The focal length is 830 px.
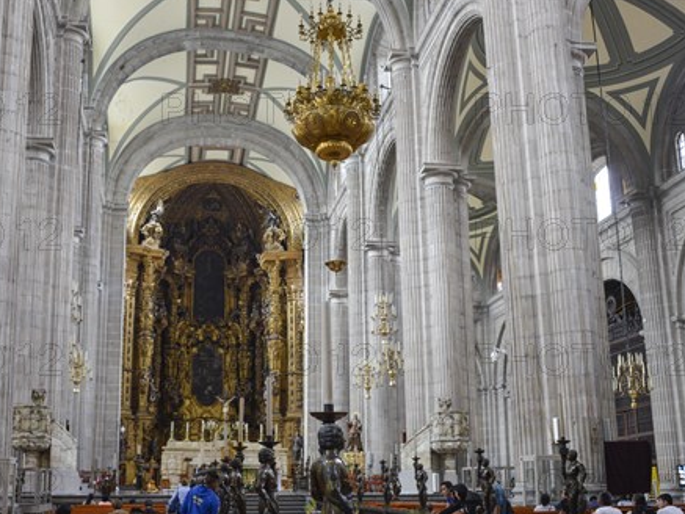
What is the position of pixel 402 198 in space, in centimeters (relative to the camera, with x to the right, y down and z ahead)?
(133, -131, 1875)

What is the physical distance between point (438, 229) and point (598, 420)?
279 inches

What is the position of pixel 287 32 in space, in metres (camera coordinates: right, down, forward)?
(-1.61, -6.56, 24.46)

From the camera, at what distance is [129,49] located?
931 inches

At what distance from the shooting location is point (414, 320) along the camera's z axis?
58.4 ft

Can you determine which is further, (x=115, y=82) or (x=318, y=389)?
(x=318, y=389)

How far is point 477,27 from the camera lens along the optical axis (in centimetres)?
1656

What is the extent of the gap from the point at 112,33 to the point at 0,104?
12697mm

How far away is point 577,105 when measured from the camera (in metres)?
12.5

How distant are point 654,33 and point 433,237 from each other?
694 centimetres

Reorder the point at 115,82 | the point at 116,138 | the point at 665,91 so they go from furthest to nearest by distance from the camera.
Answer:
the point at 116,138 > the point at 115,82 > the point at 665,91

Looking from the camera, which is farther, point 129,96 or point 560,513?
point 129,96

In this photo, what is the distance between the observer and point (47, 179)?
15499mm

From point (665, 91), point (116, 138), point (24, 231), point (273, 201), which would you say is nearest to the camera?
point (24, 231)

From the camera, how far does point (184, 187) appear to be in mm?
33854

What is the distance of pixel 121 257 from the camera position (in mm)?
28739

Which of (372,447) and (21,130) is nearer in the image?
(21,130)

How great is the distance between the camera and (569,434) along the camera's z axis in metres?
11.1

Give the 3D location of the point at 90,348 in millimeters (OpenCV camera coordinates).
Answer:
(-7111, 2583, 23206)

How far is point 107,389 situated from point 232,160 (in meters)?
10.8

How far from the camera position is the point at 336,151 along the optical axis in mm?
13103

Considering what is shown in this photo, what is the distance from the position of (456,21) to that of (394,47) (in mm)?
3306

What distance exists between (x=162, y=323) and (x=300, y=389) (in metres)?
6.96
